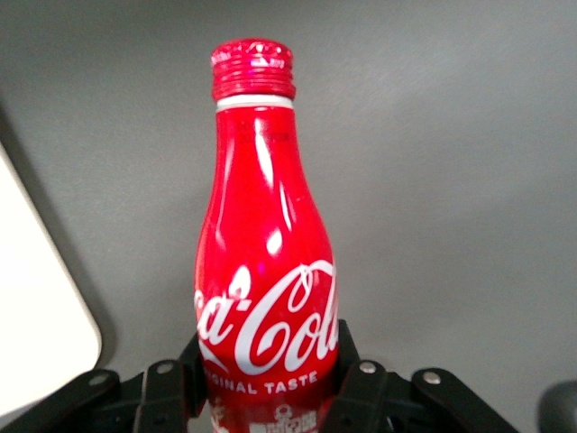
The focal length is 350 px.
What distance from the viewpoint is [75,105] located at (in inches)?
10.35

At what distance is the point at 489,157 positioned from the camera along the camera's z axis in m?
0.287

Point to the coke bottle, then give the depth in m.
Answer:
[266,271], 0.103 m

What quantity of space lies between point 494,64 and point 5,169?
0.392 metres

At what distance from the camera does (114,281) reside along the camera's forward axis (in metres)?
0.279

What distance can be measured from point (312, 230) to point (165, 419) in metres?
0.064

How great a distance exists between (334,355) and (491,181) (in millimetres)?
240

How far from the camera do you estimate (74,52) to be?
0.259m

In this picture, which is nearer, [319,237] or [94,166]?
[319,237]

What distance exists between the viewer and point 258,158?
107mm

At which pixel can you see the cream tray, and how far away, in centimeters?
(36, 335), 27.6 centimeters

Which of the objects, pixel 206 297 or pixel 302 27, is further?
pixel 302 27

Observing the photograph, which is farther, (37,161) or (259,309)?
(37,161)

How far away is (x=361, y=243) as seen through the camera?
0.288 meters

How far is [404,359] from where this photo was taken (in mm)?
302

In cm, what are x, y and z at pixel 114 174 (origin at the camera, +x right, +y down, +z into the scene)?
(-14.0, -3.3, 27.0)

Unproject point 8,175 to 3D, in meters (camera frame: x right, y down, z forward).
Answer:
(-0.217, -0.032, 0.262)

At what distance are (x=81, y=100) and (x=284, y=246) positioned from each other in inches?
9.62

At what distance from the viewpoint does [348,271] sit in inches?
11.41
